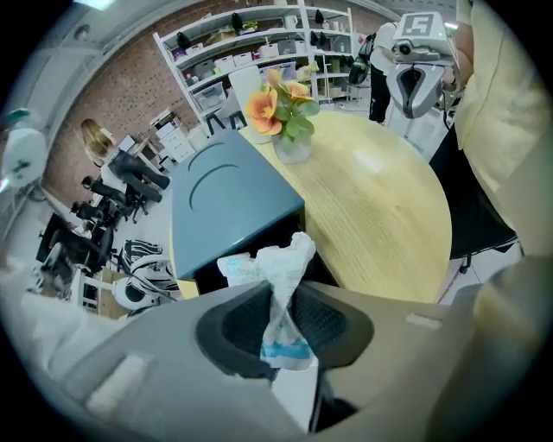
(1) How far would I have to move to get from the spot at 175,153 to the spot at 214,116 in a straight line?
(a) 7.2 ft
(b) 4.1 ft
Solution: b
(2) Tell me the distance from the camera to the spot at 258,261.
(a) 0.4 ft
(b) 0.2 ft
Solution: a
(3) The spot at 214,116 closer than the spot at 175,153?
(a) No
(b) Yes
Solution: b
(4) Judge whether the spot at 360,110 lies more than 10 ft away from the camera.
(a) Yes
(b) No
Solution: b
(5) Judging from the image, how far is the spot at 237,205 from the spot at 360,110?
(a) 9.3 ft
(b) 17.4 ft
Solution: a
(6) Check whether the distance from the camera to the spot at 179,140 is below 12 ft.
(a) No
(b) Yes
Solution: b
